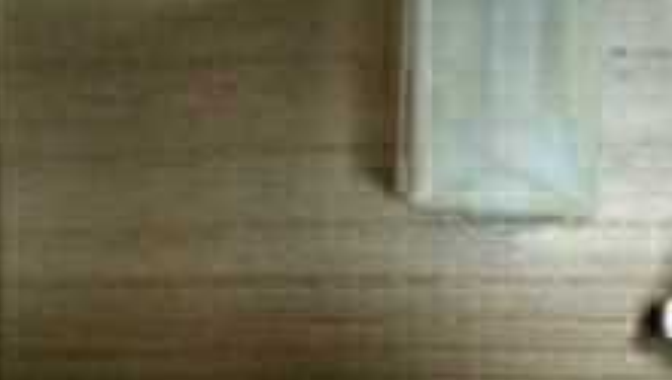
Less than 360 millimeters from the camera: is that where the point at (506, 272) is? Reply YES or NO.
YES.
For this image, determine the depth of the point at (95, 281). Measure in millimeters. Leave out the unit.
196
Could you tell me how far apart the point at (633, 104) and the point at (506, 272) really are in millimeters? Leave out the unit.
43
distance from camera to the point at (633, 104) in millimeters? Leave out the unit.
192
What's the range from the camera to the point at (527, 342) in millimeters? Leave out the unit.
197
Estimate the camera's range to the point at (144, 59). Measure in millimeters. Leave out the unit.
192
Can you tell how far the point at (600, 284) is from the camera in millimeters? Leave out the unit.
196
